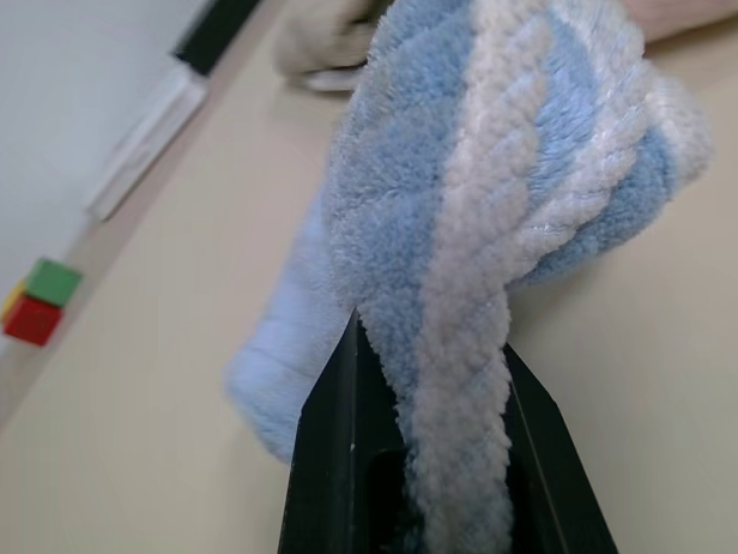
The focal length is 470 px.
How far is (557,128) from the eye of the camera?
69 millimetres

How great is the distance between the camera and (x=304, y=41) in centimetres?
28.8

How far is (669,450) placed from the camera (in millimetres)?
101

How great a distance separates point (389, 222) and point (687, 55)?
129 mm

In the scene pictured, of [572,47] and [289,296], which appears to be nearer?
[572,47]

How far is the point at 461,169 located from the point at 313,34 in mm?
254

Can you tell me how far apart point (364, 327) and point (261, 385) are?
67 millimetres

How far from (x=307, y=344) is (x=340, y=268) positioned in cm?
5.5

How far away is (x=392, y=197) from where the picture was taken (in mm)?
68

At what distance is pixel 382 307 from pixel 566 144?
0.117ft

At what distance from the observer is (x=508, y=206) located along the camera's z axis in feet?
0.20

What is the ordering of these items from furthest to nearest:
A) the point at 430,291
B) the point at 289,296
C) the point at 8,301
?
the point at 8,301, the point at 289,296, the point at 430,291

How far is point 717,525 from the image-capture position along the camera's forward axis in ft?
0.30

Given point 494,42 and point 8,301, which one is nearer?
point 494,42

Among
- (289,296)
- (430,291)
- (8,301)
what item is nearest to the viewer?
(430,291)

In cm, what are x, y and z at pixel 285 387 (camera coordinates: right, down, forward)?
(-2.1, 2.8, 12.1)

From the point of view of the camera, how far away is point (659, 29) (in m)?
0.15

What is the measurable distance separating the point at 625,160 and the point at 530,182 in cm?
1.6

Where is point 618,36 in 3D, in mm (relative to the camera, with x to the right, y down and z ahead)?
(40, -38, 75)

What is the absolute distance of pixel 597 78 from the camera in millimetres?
72

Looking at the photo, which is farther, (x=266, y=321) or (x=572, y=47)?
(x=266, y=321)

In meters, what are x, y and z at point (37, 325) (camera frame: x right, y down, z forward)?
(-0.336, 0.049, 0.472)

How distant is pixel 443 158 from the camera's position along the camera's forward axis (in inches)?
2.50
